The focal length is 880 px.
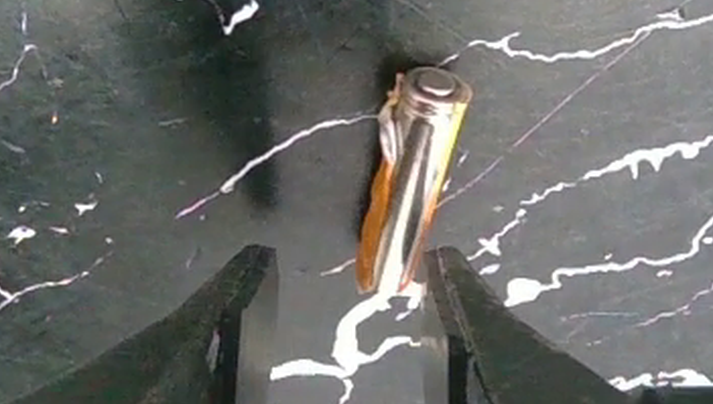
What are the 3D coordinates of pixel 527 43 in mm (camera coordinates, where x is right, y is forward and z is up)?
(26, 134, 25)

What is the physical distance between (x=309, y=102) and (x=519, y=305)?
0.065 m

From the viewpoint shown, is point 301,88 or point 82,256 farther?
point 82,256

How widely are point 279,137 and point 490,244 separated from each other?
0.152 ft

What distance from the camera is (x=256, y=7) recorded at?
0.128 m

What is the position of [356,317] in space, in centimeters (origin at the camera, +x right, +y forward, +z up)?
(0.0, 17.6, -2.3)

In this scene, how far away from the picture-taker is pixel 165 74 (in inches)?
5.31

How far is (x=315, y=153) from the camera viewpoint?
0.147 metres

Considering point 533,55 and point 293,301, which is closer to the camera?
point 533,55

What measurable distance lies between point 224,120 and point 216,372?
0.140 ft

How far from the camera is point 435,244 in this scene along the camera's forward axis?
0.164m

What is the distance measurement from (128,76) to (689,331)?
0.126 m

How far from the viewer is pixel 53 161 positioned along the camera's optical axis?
0.145 meters

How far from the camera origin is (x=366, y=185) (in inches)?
6.00

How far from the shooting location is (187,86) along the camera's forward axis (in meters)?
0.137

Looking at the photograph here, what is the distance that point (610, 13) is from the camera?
131 millimetres

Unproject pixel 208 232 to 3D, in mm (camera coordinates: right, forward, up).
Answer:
(-26, 158, -5)

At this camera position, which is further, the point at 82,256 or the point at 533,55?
the point at 82,256

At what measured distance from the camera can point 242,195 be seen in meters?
0.153

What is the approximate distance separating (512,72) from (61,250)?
0.085 metres
